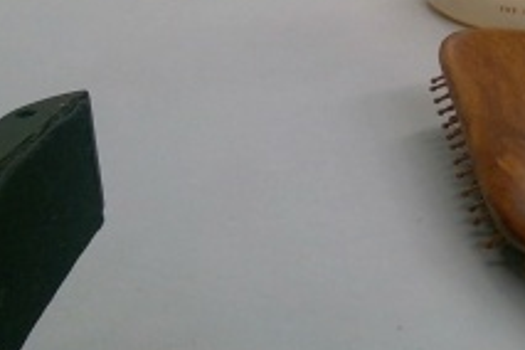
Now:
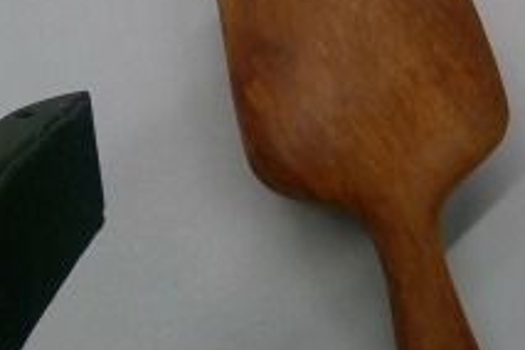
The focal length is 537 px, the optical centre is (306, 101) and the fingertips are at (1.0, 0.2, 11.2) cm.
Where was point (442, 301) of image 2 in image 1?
out of view
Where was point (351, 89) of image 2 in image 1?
out of view
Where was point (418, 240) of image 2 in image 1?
out of view
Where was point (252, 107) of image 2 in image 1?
[506, 172]
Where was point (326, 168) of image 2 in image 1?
out of view
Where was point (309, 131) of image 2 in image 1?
out of view
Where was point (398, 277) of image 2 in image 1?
out of view
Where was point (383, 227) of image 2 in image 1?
out of view
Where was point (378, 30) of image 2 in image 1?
out of view
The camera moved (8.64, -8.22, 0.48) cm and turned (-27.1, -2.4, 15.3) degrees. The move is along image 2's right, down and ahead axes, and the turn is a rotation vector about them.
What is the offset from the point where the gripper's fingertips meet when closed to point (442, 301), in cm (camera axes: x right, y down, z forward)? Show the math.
Same point in image 1: out of view, so can't triangulate
Estimated depth ≈ 14.0 cm
Right of the camera = (x - centre x) * depth / focal length = (442 - 306) * 14.0 / 537 = 3.5 cm
Down from the camera = (y - centre y) * depth / focal length = (301 - 101) * 14.0 / 537 = 5.2 cm
From the fingertips = (right, down, depth) - fingertips = (3.5, 5.2, 14.0) - (1.0, 0.2, 11.2) = (2.5, 5.0, 2.8) cm
Between the fingers? no
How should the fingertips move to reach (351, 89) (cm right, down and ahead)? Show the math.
Same point in image 1: out of view, so can't triangulate
Estimated depth ≈ 15.9 cm
Right of the camera = (x - centre x) * depth / focal length = (351 - 306) * 15.9 / 537 = 1.3 cm
Down from the camera = (y - centre y) * depth / focal length = (89 - 101) * 15.9 / 537 = -0.4 cm
From the fingertips = (right, down, depth) - fingertips = (1.3, -0.4, 15.9) - (1.0, 0.2, 11.2) = (0.3, -0.6, 4.7) cm
Between the fingers? no
